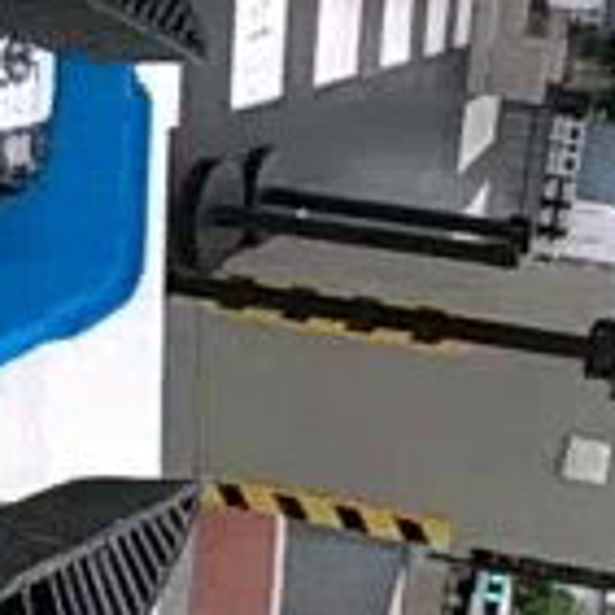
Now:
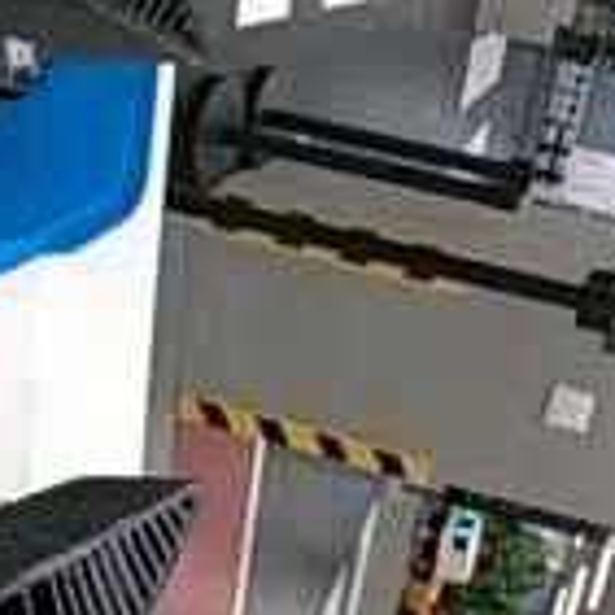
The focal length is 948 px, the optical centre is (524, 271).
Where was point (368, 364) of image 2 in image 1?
[382, 431]
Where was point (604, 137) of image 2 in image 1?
[603, 188]
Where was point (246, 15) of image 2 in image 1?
[240, 97]
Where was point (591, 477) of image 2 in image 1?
[613, 528]
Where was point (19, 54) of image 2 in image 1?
[17, 151]
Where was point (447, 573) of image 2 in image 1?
out of view
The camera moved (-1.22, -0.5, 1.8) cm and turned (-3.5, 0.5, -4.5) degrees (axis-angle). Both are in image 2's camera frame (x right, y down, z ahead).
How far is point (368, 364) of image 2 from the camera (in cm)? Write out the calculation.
In image 1: (382, 431)
Lens distortion: small
Corrected for the turn = (382, 431) rotated by (3.5, -0.5, 4.5) degrees = (365, 360)
Disparity in y = 360 - 364 = -4 px, too small to triangulate
Depth: about 276.8 cm
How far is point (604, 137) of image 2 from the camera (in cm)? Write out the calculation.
In image 1: (603, 188)
Lens distortion: small
Corrected for the turn = (603, 188) rotated by (3.5, -0.5, 4.5) degrees = (604, 136)
Disparity in y = 136 - 137 = -1 px, too small to triangulate
Depth: about 1206.9 cm
